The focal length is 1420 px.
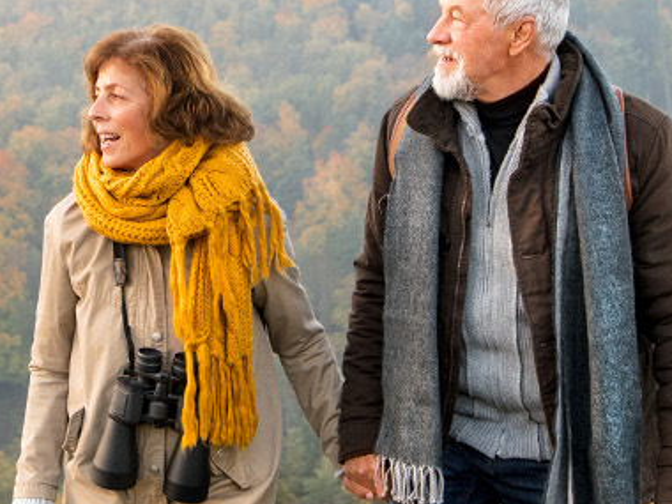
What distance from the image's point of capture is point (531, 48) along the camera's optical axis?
7.74ft

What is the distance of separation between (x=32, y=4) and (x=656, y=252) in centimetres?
1756

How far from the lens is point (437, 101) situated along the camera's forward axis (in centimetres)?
242

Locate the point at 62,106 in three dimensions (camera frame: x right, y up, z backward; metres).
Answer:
(-3.53, 1.87, -18.05)

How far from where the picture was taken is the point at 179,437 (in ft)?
8.93

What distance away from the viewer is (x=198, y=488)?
8.76 feet

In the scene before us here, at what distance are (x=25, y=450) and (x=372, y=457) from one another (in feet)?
2.17

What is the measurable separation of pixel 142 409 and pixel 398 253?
57 centimetres

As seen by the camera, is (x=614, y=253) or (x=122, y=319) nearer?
(x=614, y=253)

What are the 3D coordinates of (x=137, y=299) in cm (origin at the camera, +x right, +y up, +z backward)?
(-38, -9, -270)

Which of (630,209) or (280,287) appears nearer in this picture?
(630,209)

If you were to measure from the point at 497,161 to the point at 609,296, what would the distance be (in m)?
0.30

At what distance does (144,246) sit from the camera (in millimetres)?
2687

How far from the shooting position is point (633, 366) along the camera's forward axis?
7.58 feet

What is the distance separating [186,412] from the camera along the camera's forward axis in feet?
8.59

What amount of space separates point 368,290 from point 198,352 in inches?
13.1

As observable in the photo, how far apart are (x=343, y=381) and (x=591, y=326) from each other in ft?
1.94

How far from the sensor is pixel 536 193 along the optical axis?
234cm

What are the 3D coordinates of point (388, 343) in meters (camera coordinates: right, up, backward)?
(0.09, -0.16, -2.52)

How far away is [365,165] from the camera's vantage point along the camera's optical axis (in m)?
18.2

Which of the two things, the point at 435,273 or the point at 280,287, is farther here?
the point at 280,287
